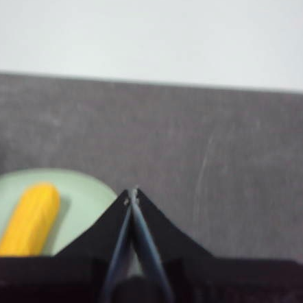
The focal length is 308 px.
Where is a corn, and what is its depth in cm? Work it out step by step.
Location: (31, 218)
Opposite edges: (12, 214), (49, 231)
Span in the image = sqrt((49 - 12)^2 + (231 - 214)^2) = 41 px
True span ≈ 4.1 cm
Distance = focal length * true span / span in the image = 308 * 4.1 / 41 = 30.8 cm
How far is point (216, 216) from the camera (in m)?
0.364
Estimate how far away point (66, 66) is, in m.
0.809
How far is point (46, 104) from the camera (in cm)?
65.0
